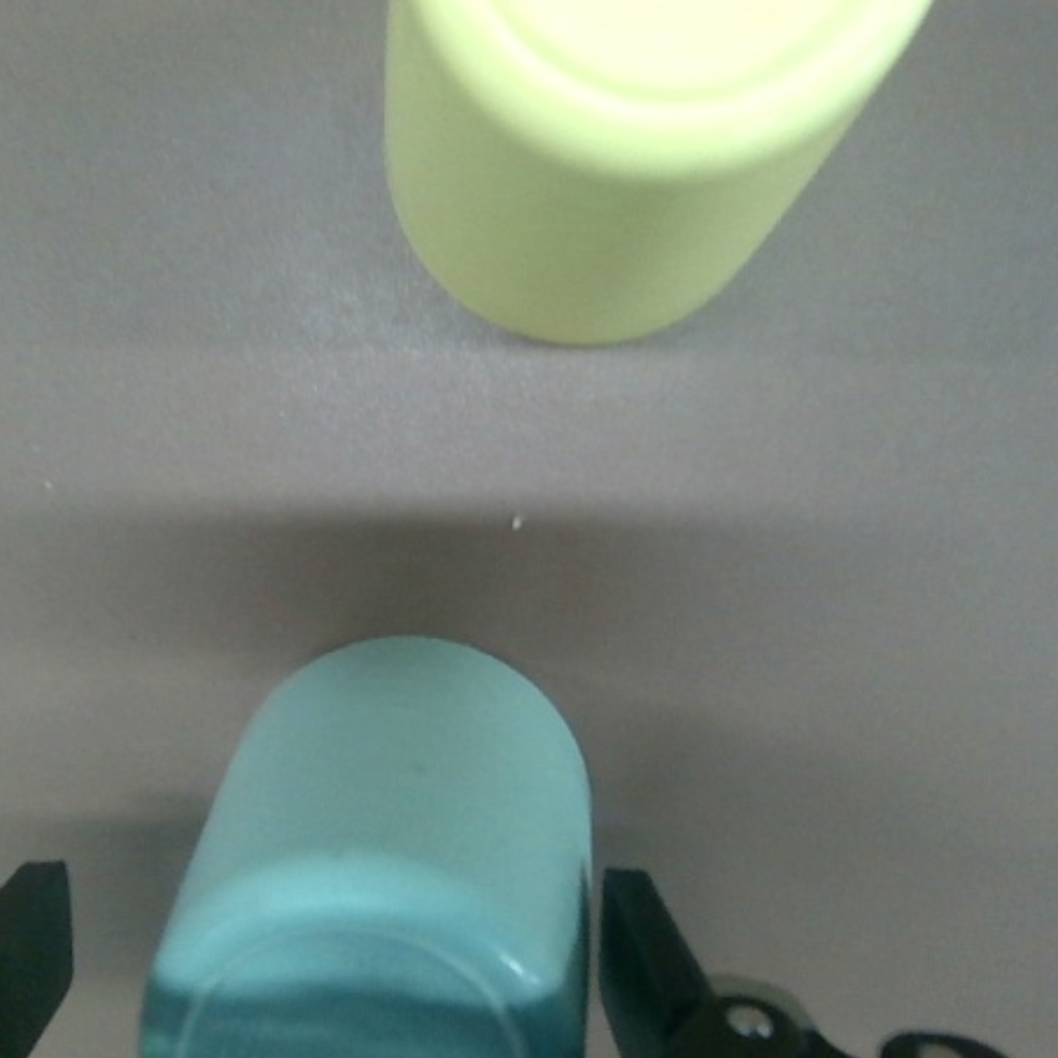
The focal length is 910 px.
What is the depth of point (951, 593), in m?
0.175
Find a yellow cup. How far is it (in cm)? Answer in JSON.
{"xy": [597, 157], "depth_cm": 9.6}
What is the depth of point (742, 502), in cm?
17.6
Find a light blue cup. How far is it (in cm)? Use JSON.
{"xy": [369, 956], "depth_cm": 10.3}
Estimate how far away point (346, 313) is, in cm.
17.7
